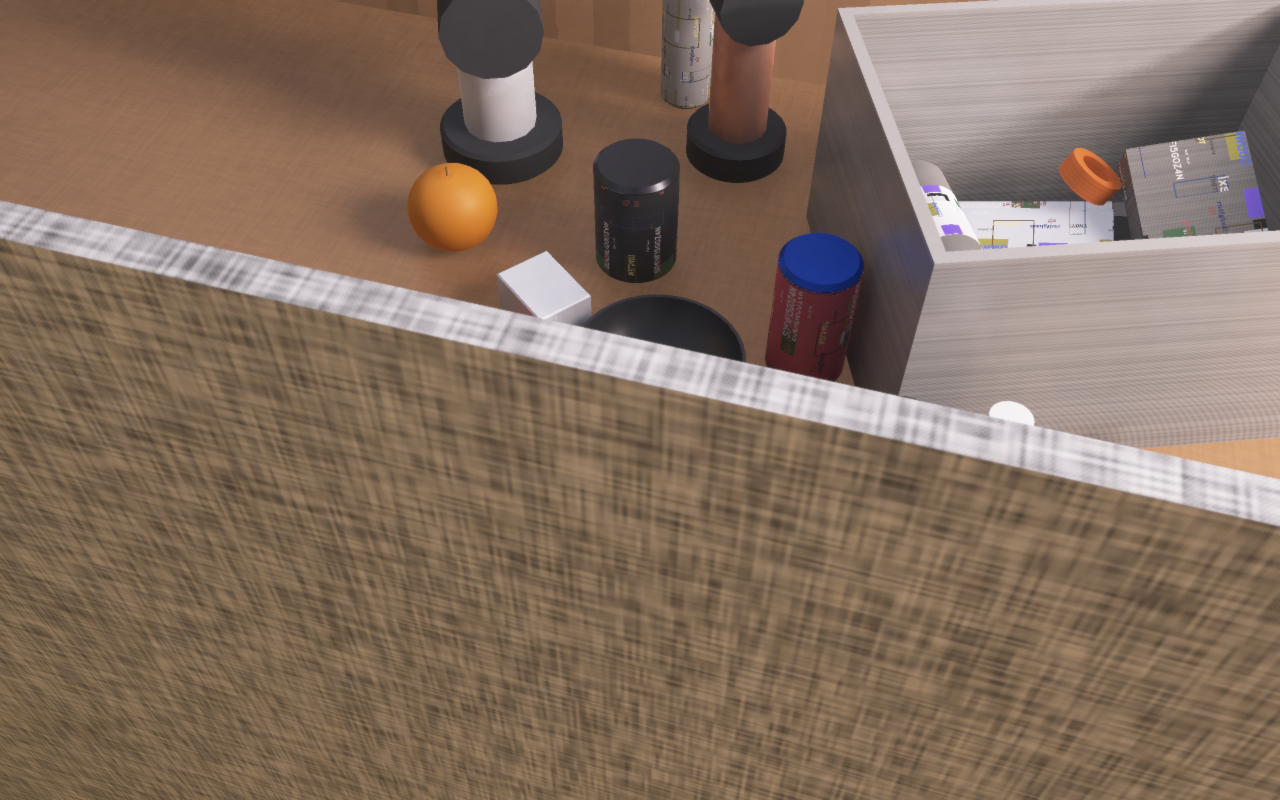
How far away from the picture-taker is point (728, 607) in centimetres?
51.7

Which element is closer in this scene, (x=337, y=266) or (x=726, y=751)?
(x=726, y=751)

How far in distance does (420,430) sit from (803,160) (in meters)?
0.76

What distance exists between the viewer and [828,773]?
61.6 cm

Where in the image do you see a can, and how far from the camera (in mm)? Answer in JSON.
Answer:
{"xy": [813, 305], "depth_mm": 880}

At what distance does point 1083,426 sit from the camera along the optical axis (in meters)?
0.89

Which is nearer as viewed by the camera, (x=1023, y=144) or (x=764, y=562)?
(x=764, y=562)

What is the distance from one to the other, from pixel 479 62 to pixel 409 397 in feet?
2.10

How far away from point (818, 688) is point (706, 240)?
60.2cm

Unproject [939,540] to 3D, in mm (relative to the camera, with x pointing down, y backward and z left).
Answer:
(53, -436, -113)

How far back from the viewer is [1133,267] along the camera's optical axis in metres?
0.76

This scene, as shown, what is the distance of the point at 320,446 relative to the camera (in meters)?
0.51

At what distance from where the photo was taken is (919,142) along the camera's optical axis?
103.3 cm

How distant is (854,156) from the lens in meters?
0.91

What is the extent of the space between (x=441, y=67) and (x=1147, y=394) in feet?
2.61

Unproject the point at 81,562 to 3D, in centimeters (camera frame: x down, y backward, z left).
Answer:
(9.7, -69.2, 33.5)

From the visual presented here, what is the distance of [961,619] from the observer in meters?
0.47

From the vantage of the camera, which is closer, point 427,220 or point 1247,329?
point 1247,329
